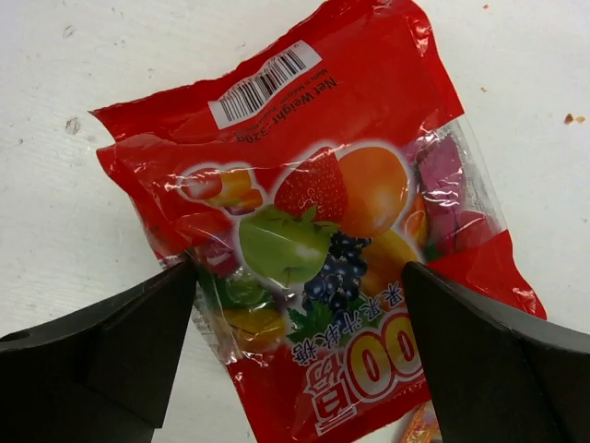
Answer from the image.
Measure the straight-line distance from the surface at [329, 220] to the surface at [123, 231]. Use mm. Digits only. 114
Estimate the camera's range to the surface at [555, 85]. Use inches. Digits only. 8.4
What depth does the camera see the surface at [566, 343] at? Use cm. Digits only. 6.7
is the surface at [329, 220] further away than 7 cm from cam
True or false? true
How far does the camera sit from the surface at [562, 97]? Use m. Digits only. 0.215
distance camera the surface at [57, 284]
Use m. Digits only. 0.186
